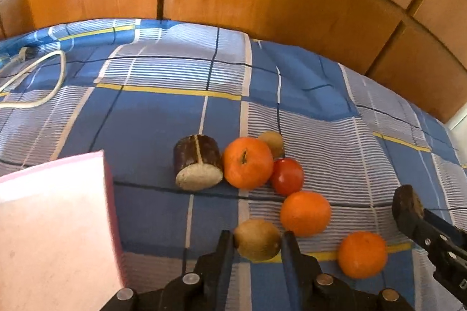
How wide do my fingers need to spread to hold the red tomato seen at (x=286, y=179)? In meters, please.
0.025

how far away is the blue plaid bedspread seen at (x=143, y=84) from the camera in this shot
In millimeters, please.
193

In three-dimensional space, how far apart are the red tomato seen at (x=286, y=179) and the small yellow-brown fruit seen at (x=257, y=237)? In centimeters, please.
6.3

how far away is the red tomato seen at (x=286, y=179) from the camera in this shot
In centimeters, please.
16.3

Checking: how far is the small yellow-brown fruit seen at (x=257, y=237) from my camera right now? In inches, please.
4.4

